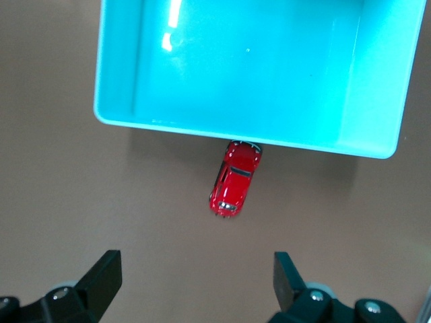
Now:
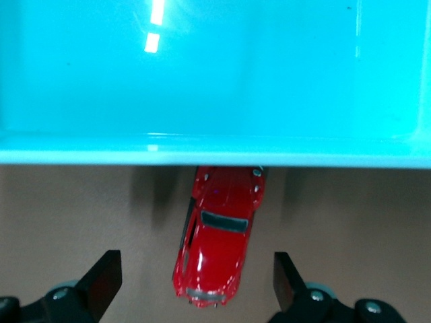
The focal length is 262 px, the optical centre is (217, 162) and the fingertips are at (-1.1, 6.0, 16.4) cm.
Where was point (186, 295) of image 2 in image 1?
[215, 207]
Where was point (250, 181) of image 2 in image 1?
[253, 155]
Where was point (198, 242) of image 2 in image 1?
[227, 180]
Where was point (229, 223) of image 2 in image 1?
[242, 172]
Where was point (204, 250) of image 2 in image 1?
[230, 183]
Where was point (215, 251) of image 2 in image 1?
[235, 184]
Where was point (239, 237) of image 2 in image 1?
[246, 179]
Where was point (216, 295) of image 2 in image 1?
[232, 207]
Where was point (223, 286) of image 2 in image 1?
[236, 203]
